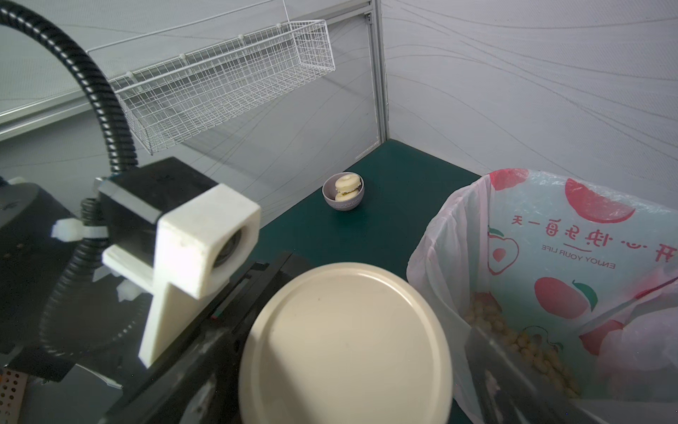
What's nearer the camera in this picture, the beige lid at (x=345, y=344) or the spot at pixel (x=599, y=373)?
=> the beige lid at (x=345, y=344)
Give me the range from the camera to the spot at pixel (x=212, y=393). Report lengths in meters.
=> 0.088 meters
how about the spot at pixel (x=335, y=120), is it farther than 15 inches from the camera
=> yes
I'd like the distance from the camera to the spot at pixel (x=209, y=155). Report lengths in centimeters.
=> 60.7 centimeters
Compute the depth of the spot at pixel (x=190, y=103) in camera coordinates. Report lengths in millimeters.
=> 520 millimeters
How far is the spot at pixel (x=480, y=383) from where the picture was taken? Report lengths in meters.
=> 0.086 meters
